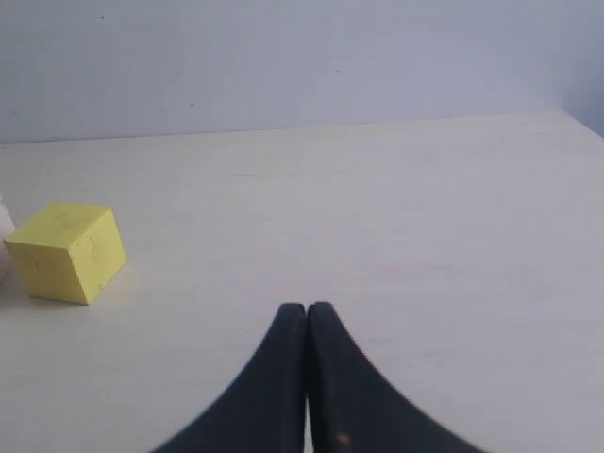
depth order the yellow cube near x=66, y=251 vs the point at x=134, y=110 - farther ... the point at x=134, y=110
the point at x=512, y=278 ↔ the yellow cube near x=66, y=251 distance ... 36.4 centimeters
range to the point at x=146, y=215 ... 50.2 centimeters
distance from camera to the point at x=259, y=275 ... 41.5 centimeters
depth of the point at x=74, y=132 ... 68.1 centimeters
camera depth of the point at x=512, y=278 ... 39.9 centimeters
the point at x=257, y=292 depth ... 39.6 centimeters
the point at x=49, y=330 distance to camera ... 36.7 centimeters
